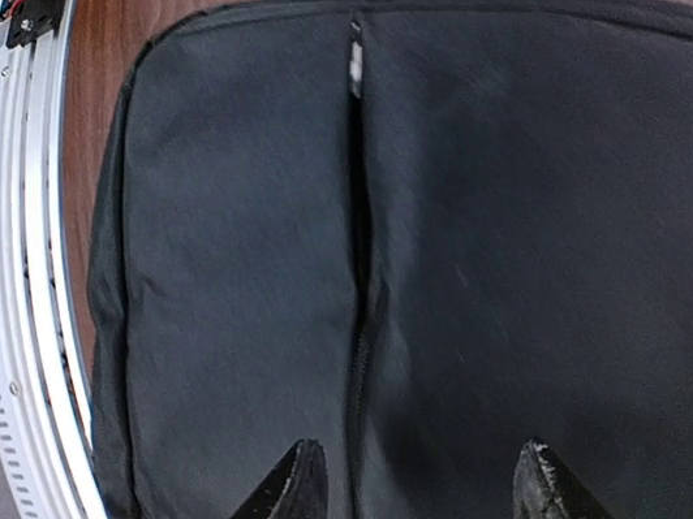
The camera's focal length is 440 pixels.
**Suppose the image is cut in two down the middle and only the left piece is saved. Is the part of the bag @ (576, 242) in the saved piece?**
no

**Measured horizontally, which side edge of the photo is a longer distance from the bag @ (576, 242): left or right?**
left

